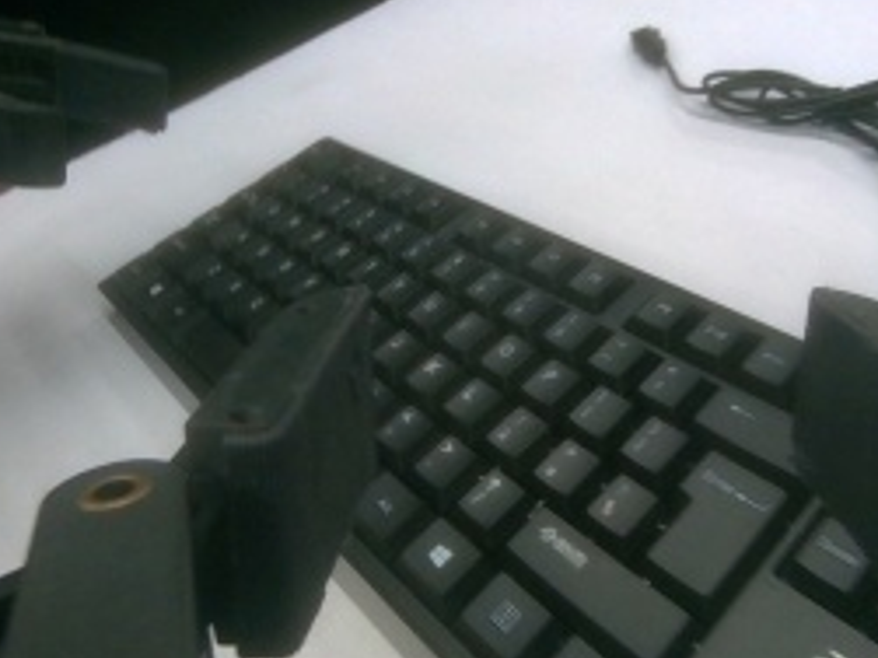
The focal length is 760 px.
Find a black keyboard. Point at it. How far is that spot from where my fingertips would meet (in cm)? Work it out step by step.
Where the fingertips would meet: pixel (576, 331), depth ≈ 11.2 cm
Black keyboard: pixel (596, 540), depth ≈ 18.7 cm
Ahead = object depth - fingertip depth = 18.7 - 11.2 = 7.5 cm
Right of the fingertips ≈ 1.1 cm
Down from the fingertips ≈ 5.6 cm
Total distance = sqrt(ahead^2 + right^2 + down^2) = sqrt(7.5^2 + 1.1^2 + 5.6^2) = 9.4 cm
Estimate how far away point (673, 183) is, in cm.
32.2
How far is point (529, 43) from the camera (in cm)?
46.4
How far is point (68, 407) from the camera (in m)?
0.293
